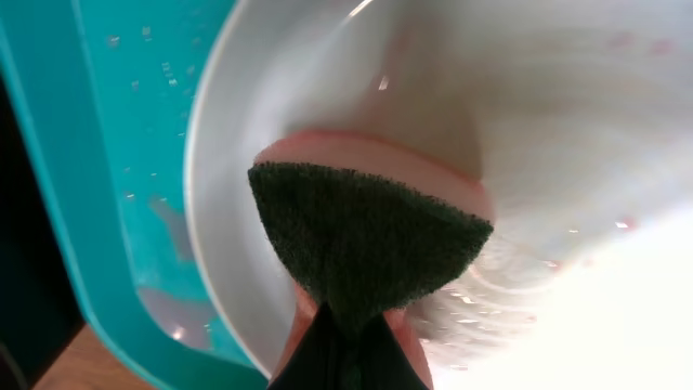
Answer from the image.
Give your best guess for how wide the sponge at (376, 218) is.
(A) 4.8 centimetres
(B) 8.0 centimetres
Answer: (A) 4.8 centimetres
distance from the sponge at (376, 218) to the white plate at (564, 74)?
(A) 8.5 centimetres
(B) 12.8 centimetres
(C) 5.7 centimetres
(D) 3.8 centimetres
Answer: (C) 5.7 centimetres
